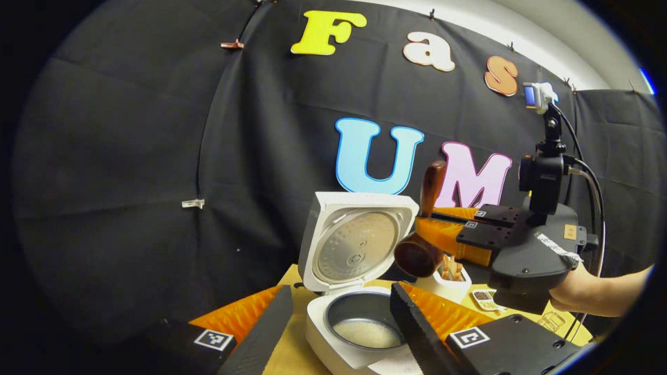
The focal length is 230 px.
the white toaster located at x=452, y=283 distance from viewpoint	49.7 centimeters
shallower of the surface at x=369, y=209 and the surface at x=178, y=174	The surface at x=369, y=209
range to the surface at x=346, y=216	35.9 centimeters
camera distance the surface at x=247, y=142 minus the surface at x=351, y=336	39.7 centimeters
